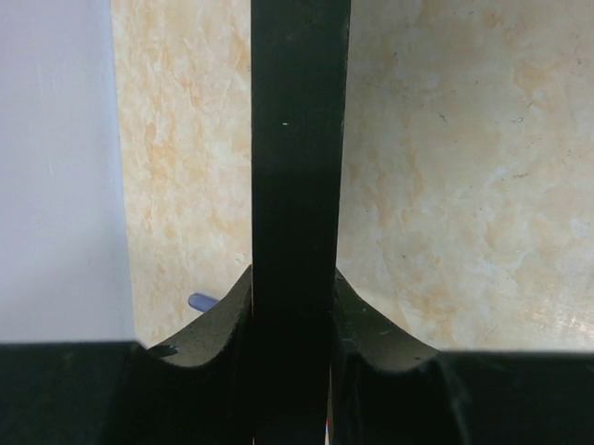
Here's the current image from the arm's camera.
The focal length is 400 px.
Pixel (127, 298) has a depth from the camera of 69.9 centimetres.
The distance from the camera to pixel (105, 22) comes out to 55.9 centimetres.
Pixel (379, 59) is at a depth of 33.1 centimetres.
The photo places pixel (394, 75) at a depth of 32.6 centimetres.
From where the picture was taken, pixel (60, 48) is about 53.1 centimetres away.
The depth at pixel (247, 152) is 44.3 centimetres.
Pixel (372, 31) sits 32.9 centimetres from the camera.
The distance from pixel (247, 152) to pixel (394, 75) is 18.4 centimetres.
